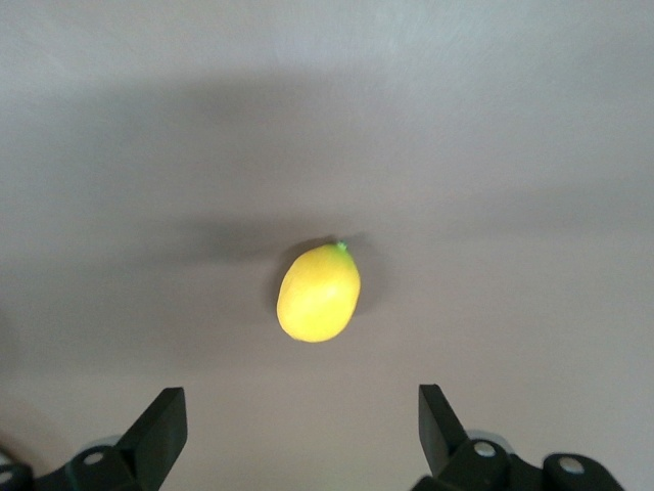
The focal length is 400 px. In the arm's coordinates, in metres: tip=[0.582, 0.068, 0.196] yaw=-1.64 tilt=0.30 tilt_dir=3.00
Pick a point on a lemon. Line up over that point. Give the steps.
Lemon: pixel (321, 285)
Where the gripper would land: (319, 225)
Gap right in the picture ≈ 0.003 m
Gap up in the picture ≈ -0.026 m
Picture right, in the arm's axes = (cos(yaw), sin(yaw)) = (cos(-1.64), sin(-1.64)) = (-0.069, -0.998)
Picture up, in the arm's axes = (-sin(yaw), cos(yaw)) = (0.998, -0.069)
Move = gap right × picture right + gap up × picture up = 0.003 × (-0.069, -0.998) + (-0.026) × (0.998, -0.069) = (-0.026, -0.001) m
New position = tip + move = (0.582, 0.068) + (-0.026, -0.001) = (0.556, 0.067) m
Distance to move = √((-0.026)² + (-0.001)²) = 0.026 m
Lined up before moving (within 0.02 m)? 0.026 ≥ 0.02, so no
